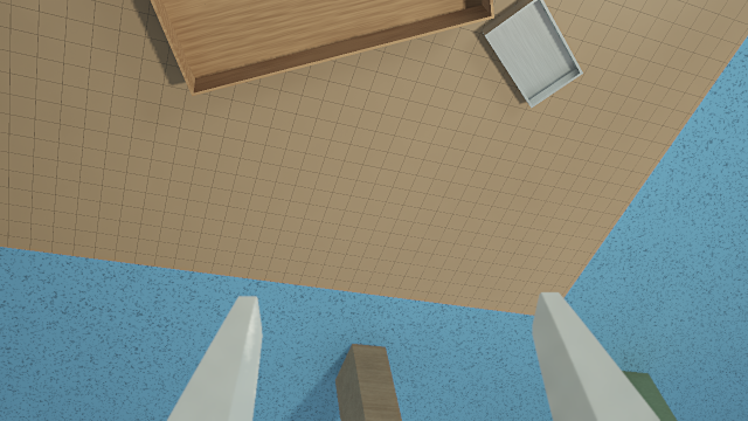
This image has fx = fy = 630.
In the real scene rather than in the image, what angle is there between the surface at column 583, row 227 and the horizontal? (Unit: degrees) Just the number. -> 0
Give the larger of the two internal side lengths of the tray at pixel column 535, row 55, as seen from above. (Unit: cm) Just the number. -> 7.2
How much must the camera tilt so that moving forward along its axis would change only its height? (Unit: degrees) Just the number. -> 39
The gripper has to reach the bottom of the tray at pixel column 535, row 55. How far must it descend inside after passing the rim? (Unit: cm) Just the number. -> 0.8
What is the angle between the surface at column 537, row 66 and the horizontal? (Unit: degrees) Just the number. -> 0
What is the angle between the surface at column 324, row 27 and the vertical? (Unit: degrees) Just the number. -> 90
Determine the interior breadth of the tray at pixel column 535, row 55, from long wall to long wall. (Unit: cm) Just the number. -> 4.2
